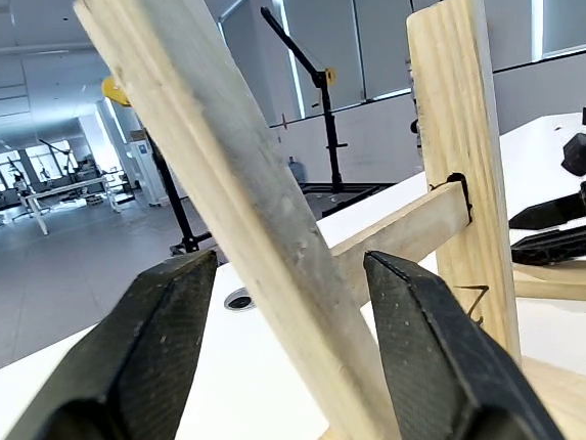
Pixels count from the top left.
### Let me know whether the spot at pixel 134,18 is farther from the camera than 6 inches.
no

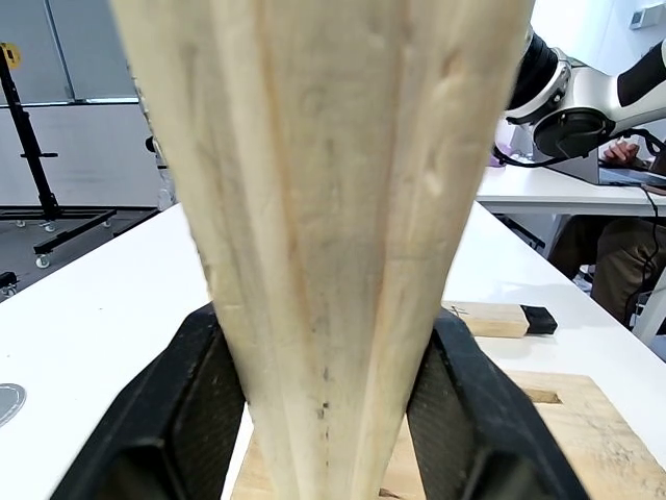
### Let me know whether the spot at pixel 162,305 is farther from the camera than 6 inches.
yes

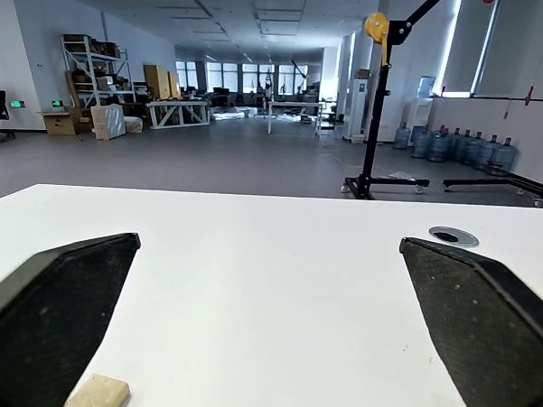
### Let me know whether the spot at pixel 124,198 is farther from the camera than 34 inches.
no

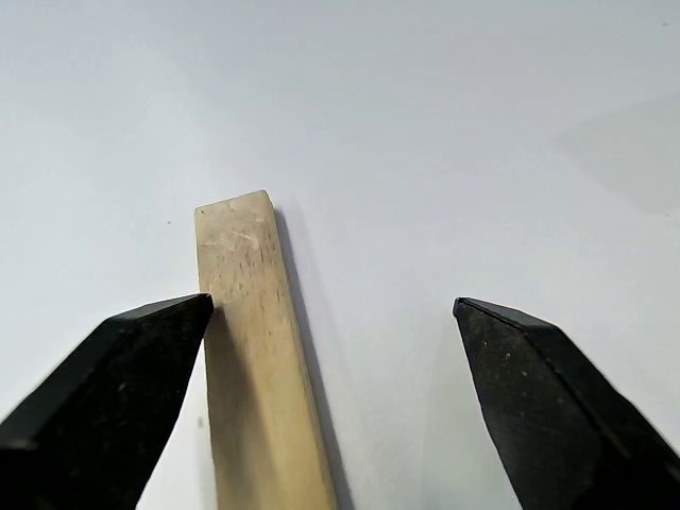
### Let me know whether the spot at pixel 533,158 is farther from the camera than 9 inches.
no

